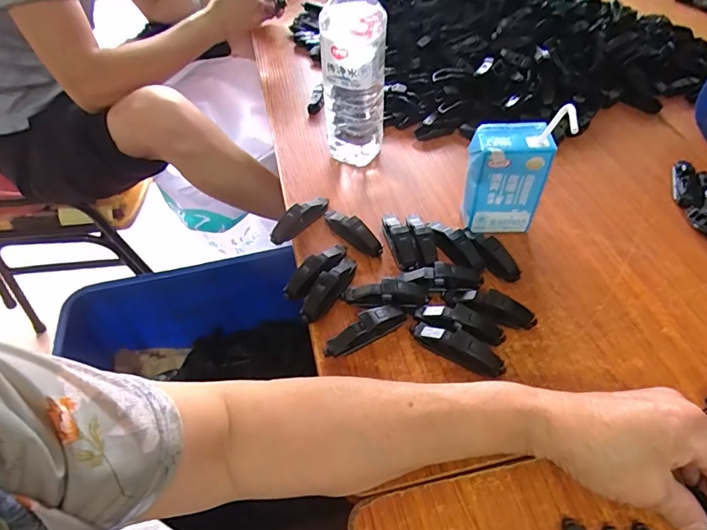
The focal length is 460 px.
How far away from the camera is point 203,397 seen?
299 millimetres

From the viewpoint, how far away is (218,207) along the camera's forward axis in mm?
906

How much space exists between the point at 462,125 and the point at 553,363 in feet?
1.13

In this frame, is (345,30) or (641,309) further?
(345,30)

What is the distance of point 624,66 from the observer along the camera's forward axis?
0.66m

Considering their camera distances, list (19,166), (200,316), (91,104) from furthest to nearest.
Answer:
(200,316) > (19,166) > (91,104)

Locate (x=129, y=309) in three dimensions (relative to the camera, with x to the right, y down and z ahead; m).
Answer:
(-0.426, 0.085, 0.879)

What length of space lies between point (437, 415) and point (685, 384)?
0.734 feet

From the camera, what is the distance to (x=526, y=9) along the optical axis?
2.235ft

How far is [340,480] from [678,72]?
0.73 m

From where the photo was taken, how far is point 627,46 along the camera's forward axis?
67.1cm

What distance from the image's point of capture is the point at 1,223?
2.979ft

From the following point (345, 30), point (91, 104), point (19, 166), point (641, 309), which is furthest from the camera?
point (19, 166)

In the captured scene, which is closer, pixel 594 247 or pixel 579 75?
pixel 594 247

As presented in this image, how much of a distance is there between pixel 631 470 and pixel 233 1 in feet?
2.42

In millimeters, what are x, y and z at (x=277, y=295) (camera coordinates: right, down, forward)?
(-160, 65, 978)

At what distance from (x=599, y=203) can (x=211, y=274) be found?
2.129ft

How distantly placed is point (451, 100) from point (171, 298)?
62.3 centimetres

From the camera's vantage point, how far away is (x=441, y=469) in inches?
12.98

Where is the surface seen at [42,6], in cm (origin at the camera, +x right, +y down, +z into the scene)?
(-37.2, -30.9, 55.2)

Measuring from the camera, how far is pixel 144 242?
1237 mm

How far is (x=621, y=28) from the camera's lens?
2.254 ft

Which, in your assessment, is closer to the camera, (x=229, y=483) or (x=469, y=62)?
(x=229, y=483)
